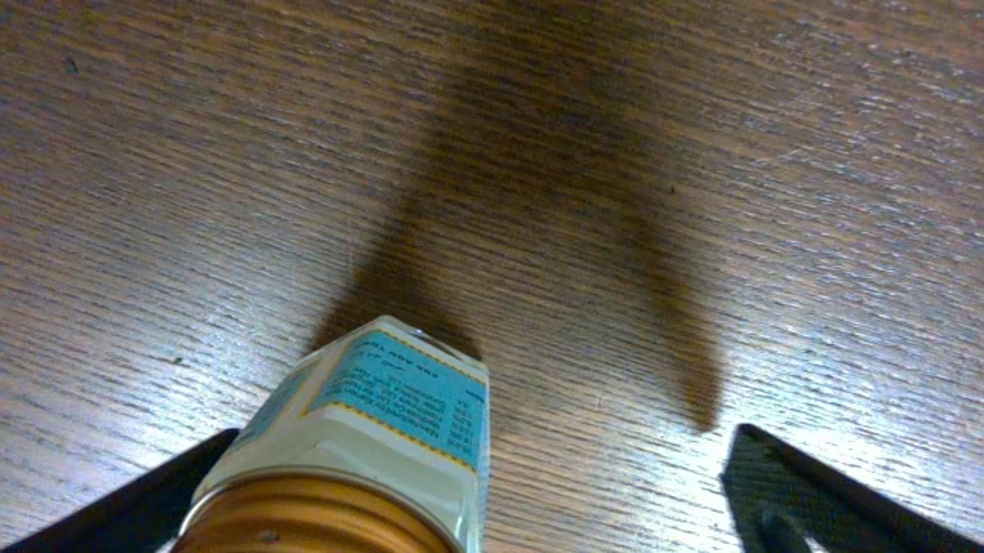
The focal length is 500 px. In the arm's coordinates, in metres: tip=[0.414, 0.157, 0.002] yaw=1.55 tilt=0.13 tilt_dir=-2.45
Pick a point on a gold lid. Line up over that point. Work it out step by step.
Gold lid: pixel (292, 513)
Spot straight below the gripper: (494, 418)
Gap right in the image ≈ -0.019 m
Gap up in the image ≈ 0.020 m, after correcting for the viewing angle (in raw pixels, the point is below the landing spot)
Image right, in the arm's axes = (cos(yaw), sin(yaw)) = (cos(1.55), sin(1.55)) = (0.021, 1.000)
Image up, in the arm's axes = (-sin(yaw), cos(yaw)) = (-1.000, 0.021)
Move = gap right · image right + gap up · image up = -0.019 · (0.021, 1.000) + 0.020 · (-1.000, 0.021) = (-0.020, -0.019) m
Target = tip + move = (0.414, 0.157) + (-0.020, -0.019) = (0.394, 0.138) m
Length of the move = √((-0.020)² + (-0.019)²) = 0.028 m
Lined up before moving (within 0.02 m)? 0.028 ≥ 0.02, so no
